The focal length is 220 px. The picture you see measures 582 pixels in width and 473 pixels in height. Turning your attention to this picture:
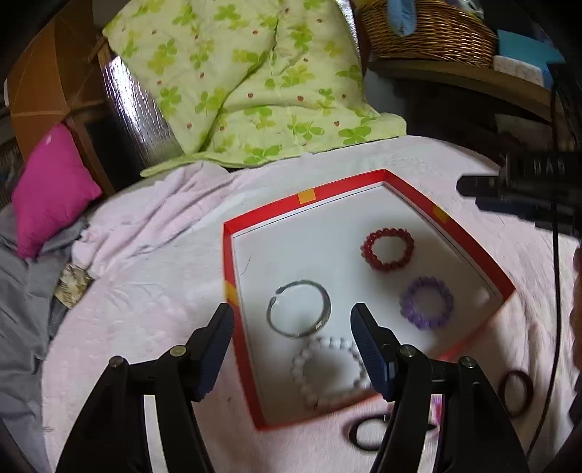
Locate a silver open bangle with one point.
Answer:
(298,309)

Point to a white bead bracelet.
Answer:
(329, 370)

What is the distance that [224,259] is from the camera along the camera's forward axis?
0.253 meters

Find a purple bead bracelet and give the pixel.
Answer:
(427, 303)

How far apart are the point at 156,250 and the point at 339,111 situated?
65.9cm

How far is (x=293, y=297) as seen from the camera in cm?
22.5

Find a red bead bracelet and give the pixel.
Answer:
[388, 249]

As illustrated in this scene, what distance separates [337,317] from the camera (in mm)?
198

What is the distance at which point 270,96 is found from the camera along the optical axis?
590 mm

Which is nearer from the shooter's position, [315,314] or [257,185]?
[315,314]

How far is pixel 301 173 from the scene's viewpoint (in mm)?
451

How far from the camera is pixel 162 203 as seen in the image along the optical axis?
399 mm

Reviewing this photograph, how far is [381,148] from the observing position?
481mm

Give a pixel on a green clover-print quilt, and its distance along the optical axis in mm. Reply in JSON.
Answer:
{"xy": [254, 84], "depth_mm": 594}

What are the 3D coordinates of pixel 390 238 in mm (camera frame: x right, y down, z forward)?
(119, -14, 249)

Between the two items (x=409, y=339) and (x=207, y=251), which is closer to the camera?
(x=409, y=339)

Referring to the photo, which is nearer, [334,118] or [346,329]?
[346,329]

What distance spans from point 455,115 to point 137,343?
46.59 inches

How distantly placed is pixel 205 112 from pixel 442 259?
29.51 inches

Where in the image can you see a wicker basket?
(429, 36)

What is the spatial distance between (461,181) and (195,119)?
2.474 ft

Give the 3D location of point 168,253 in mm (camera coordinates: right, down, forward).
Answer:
(-222, 6, 362)

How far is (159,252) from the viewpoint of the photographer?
1.242 ft
